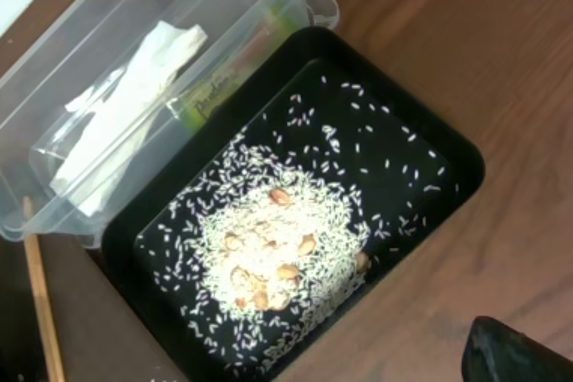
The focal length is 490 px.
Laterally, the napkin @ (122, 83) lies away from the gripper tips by 9.4 cm to the left.
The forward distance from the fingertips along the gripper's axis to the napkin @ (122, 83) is 39.7 cm.
